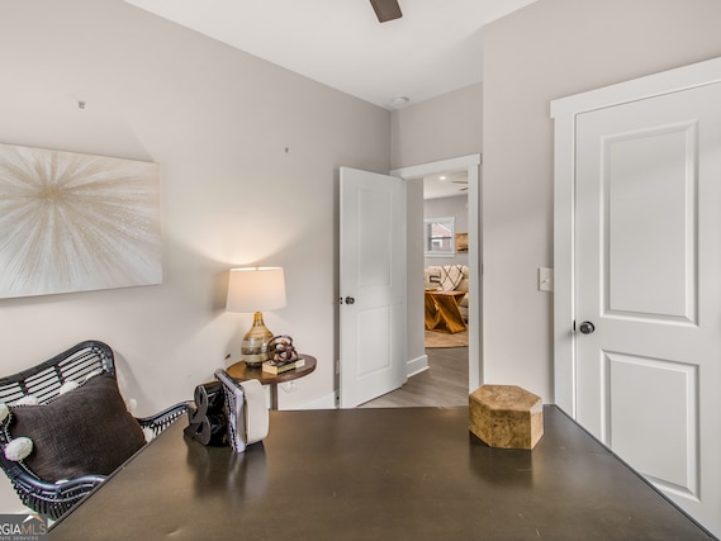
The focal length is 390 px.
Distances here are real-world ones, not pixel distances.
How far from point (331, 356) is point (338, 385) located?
0.89 feet

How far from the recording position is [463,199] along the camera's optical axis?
8.36m

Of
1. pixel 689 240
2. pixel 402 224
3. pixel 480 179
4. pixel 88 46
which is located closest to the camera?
pixel 689 240

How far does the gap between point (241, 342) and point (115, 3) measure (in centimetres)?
207

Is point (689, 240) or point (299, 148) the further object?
point (299, 148)

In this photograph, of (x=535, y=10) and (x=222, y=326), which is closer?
(x=535, y=10)

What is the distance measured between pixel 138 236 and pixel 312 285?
52.9 inches

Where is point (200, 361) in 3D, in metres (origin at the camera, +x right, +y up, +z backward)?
(-1.01, -0.58, -2.54)

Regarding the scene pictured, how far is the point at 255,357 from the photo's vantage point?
2.50m

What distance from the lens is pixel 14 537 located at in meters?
0.83

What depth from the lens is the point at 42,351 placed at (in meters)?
1.91

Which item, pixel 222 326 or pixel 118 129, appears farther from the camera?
pixel 222 326

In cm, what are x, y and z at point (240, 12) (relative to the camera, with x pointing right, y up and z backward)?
(-69, 148, -228)

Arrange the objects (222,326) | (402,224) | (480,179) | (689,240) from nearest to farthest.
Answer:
(689,240) → (222,326) → (480,179) → (402,224)

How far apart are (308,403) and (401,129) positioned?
2.63 meters

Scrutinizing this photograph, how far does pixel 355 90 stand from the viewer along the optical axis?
3355 mm

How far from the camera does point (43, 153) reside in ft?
6.17

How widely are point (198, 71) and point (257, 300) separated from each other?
4.85 feet

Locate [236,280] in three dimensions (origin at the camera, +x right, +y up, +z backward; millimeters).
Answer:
(-770, -64, -2473)

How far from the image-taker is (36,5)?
6.21ft

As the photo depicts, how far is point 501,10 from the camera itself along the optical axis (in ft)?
7.28

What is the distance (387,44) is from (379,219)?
4.63 feet

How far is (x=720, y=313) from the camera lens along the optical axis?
1.59 meters
